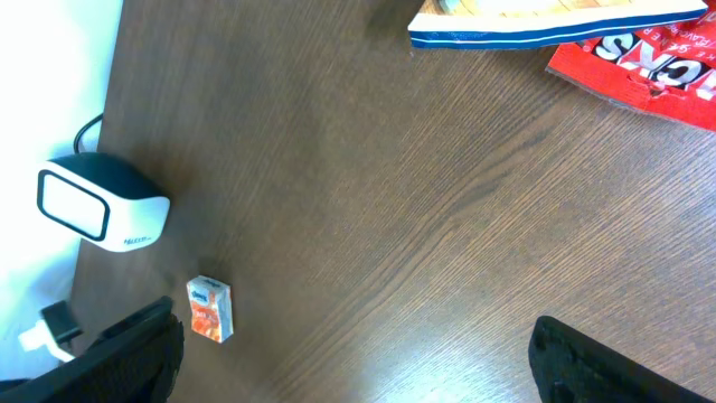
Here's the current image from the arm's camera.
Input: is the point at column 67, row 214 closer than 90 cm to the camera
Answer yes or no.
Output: Yes.
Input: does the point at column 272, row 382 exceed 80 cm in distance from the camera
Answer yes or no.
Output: No.
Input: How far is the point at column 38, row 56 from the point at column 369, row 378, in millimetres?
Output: 493 mm.
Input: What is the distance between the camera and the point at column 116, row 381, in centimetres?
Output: 7.1 cm.
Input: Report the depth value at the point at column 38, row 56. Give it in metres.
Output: 0.377 m.
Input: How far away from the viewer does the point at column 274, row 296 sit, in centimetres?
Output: 42.8 cm.
